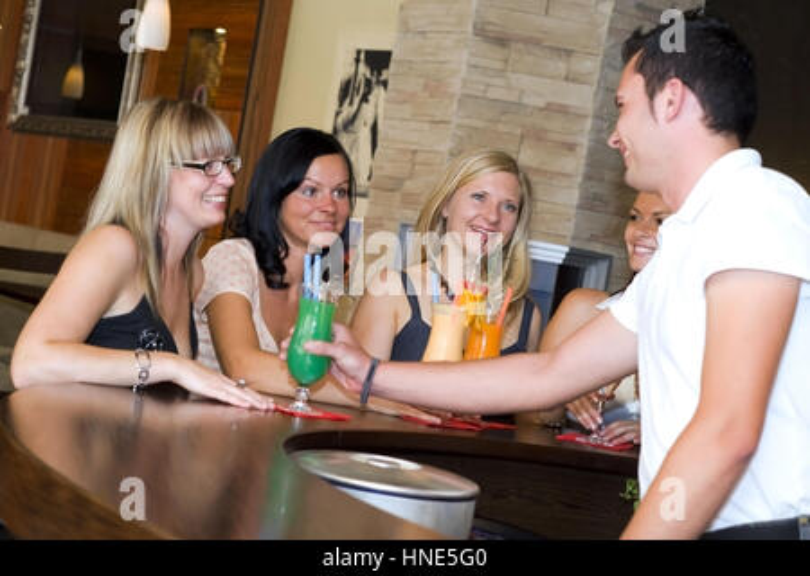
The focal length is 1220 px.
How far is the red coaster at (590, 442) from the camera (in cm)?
273.2
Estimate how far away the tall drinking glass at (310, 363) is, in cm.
234.6
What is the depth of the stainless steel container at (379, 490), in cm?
166.0
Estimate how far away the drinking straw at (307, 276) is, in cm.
234.2
